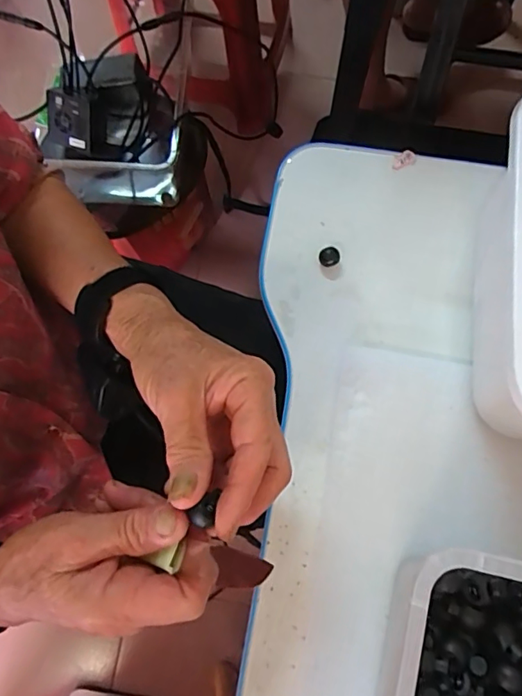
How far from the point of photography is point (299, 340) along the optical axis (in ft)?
1.374

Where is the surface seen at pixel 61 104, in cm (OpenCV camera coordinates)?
(-30.0, -36.8, 75.1)

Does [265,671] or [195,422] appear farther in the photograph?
[265,671]

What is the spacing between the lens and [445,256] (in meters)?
0.432

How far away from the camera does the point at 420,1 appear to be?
3.357 feet

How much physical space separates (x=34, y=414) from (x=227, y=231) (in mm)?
826

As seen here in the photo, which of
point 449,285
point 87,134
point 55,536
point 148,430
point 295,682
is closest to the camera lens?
point 55,536

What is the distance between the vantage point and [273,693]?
36.6cm

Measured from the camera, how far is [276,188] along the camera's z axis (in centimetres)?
45.2

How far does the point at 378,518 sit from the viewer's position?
0.384m

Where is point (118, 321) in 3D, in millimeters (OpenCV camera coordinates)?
(-92, -17, 323)

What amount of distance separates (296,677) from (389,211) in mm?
384

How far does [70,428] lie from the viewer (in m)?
0.407

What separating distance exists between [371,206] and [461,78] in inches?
39.22

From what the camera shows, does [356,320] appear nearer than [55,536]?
No

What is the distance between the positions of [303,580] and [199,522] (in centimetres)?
16.6

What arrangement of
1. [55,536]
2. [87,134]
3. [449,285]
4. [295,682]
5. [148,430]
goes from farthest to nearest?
[87,134], [148,430], [449,285], [295,682], [55,536]

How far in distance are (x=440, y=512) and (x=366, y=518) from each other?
0.185 feet

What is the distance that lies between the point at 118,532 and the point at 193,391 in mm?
80

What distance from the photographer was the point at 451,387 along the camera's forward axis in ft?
1.306

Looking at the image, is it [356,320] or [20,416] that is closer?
[20,416]

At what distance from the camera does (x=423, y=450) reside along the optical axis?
1.283ft

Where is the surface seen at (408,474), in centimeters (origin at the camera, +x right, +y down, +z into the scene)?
(11.5, 9.9, 38.9)
